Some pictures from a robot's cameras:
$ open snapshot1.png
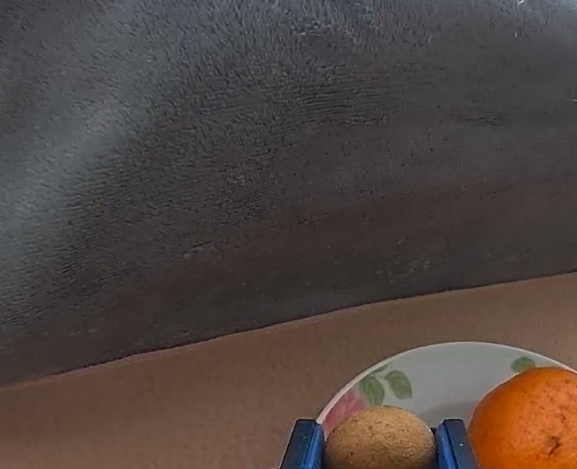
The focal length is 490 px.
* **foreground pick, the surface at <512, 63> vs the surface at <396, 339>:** the surface at <512, 63>
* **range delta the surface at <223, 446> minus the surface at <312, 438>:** 8 cm
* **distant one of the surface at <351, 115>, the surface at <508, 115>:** the surface at <508, 115>
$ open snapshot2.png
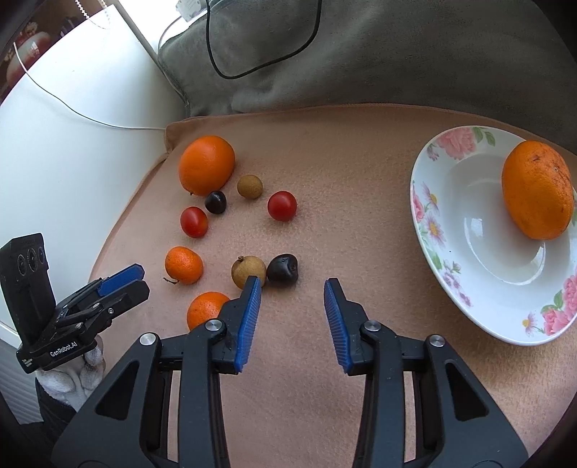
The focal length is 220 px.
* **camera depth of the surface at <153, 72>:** 30 cm
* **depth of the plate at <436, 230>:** 12 cm
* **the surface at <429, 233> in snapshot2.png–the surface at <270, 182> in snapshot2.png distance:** 16 cm
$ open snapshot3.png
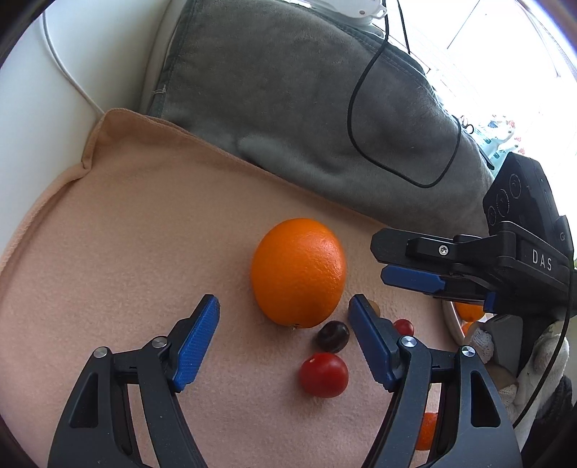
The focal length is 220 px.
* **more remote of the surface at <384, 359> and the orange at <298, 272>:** the orange at <298, 272>
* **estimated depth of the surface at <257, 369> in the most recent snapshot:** 12 cm
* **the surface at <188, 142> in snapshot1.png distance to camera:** 15 cm
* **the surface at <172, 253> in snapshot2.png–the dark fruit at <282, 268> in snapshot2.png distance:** 11 cm
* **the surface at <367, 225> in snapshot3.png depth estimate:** 28 cm
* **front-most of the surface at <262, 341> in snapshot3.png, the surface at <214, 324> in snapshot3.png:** the surface at <214, 324> in snapshot3.png
